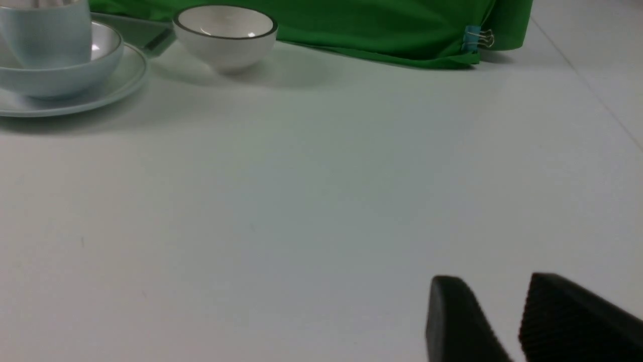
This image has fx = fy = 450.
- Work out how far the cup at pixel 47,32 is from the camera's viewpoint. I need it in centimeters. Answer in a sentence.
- From where the picture was taken, the cup at pixel 47,32 is about 38.4 cm away.
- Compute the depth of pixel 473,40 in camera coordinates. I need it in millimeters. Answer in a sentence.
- Relative to the camera, pixel 473,40 sits at a depth of 597 mm.
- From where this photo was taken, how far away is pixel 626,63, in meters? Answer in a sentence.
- Along the camera's viewing axis, pixel 626,63 is 0.722 m out.
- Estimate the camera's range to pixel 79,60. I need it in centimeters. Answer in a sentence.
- Measured from the camera, pixel 79,60 is 41.9 cm away.
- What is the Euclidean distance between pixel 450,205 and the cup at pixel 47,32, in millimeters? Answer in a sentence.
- Pixel 450,205 and the cup at pixel 47,32 are 368 mm apart.
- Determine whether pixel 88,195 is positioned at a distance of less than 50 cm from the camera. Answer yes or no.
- yes
